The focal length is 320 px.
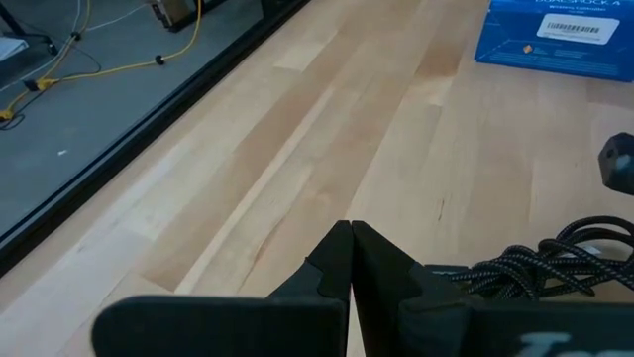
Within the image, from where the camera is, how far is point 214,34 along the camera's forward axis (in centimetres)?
234.5

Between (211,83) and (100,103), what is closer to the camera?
(211,83)

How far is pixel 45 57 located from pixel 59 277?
9.385ft

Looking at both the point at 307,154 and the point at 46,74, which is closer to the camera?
the point at 307,154

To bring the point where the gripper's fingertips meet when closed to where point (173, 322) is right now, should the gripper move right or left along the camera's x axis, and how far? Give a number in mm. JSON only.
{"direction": "left", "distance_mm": 26}

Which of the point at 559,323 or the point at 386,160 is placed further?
the point at 386,160

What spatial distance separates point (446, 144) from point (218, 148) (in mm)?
234

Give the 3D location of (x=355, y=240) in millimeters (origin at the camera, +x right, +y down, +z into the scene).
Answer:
(10, 16, 90)

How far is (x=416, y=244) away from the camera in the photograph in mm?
250

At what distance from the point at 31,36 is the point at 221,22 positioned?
142.2cm

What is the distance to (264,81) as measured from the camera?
41.6 cm

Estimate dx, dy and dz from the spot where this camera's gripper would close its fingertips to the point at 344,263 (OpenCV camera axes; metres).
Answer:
(-0.004, 0.000, -0.035)

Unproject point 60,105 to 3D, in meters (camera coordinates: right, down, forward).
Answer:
(-1.543, -0.455, 1.891)

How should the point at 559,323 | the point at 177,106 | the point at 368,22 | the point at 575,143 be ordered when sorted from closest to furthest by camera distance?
the point at 559,323 → the point at 575,143 → the point at 177,106 → the point at 368,22

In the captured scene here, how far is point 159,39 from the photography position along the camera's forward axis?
2368 millimetres

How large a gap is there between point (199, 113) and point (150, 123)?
0.182 feet

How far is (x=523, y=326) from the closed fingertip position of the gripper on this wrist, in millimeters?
76

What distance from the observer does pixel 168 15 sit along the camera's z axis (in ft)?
7.914

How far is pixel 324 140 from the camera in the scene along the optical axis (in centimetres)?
33.5

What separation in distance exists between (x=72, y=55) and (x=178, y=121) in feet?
8.717

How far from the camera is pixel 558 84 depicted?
366mm

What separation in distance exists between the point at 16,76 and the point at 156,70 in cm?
97.2

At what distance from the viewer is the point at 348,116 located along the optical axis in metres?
0.357

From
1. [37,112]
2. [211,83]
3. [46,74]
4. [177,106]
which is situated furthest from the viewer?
[46,74]

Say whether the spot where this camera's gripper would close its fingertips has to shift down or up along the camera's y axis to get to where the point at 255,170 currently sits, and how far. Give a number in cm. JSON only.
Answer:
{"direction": "up", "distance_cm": 3.1}

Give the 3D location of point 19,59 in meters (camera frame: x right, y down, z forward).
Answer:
(-2.160, -0.883, 2.288)

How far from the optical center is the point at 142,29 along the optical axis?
249.6 centimetres
